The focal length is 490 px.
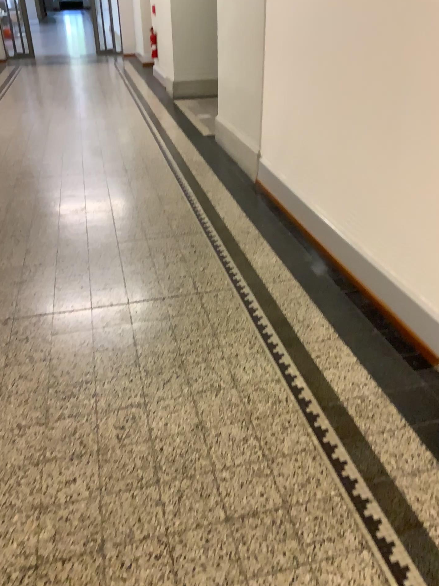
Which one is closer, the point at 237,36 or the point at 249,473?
the point at 249,473

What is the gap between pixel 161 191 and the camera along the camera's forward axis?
430 cm

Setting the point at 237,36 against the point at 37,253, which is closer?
the point at 37,253

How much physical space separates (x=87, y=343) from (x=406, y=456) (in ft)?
5.01

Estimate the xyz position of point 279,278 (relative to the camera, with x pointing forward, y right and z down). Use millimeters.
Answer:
(2984, 363, -85)

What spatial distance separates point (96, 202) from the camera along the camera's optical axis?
13.4ft

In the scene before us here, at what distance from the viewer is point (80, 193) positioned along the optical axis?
4256mm

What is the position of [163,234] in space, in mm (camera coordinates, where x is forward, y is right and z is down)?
(3533, -400, -416)

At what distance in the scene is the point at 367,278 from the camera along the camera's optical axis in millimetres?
2735

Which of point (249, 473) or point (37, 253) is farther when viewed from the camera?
point (37, 253)

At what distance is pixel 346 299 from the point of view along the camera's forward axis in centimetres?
280

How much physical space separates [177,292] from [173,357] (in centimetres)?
59

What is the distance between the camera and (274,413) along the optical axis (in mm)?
2046

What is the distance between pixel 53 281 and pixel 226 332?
1.17 m

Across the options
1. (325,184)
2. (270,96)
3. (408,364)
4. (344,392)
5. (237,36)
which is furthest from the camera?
(237,36)

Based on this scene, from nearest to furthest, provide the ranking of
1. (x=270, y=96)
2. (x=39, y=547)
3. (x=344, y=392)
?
(x=39, y=547)
(x=344, y=392)
(x=270, y=96)

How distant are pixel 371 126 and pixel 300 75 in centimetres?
100

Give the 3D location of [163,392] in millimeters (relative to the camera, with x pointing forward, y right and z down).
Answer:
(2153, -243, 432)

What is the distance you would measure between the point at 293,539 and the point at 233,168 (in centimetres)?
383

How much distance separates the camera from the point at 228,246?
336 cm

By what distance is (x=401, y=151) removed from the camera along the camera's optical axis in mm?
2339

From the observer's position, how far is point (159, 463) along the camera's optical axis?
6.00 ft

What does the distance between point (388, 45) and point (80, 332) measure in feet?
6.76
